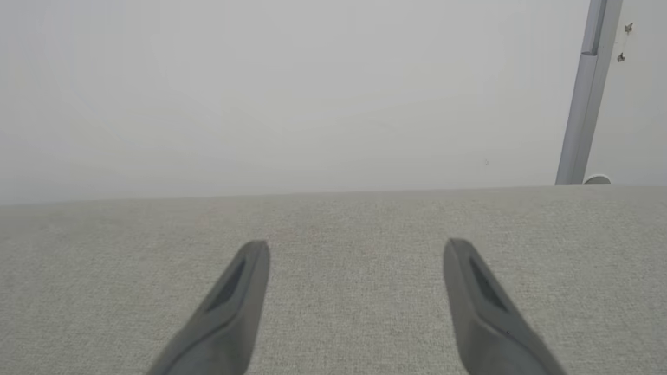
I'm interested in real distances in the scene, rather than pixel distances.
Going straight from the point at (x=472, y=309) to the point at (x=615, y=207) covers 39.1 cm.
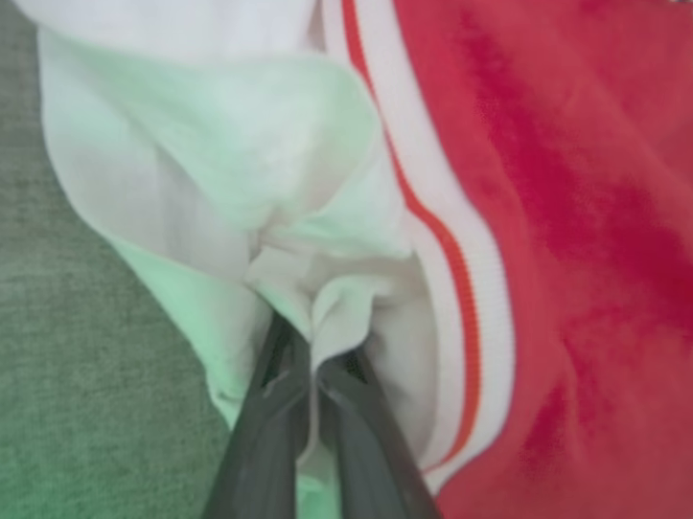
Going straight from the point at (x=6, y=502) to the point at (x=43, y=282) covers 3.9 cm.
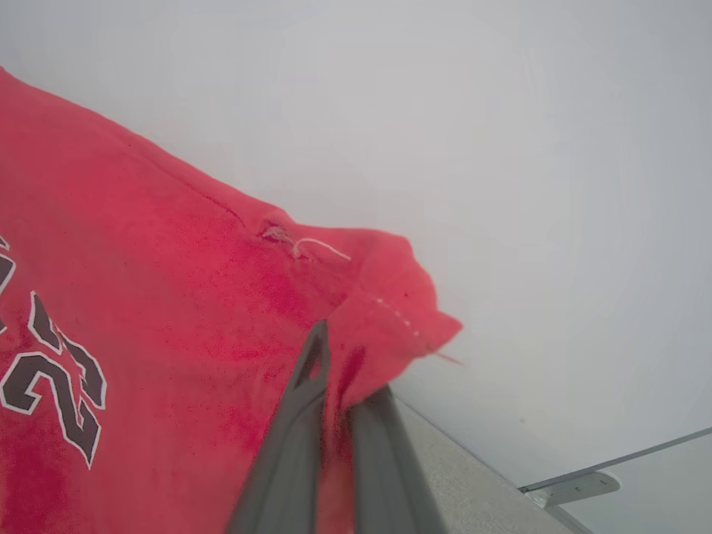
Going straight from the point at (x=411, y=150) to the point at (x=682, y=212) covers 22.4 cm.
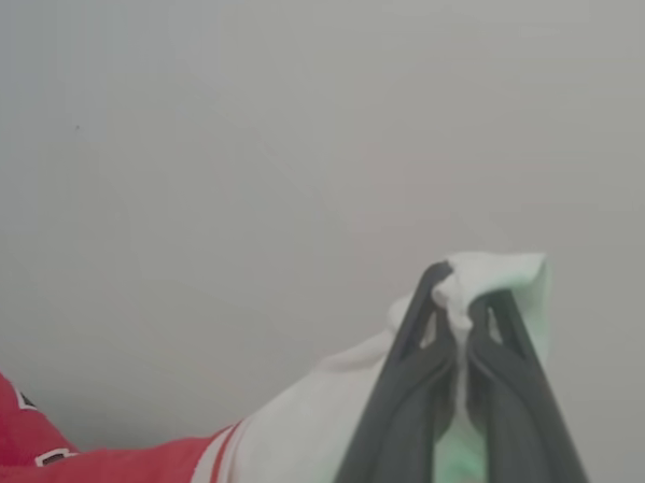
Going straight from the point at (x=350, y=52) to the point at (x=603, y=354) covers 34.0 cm.
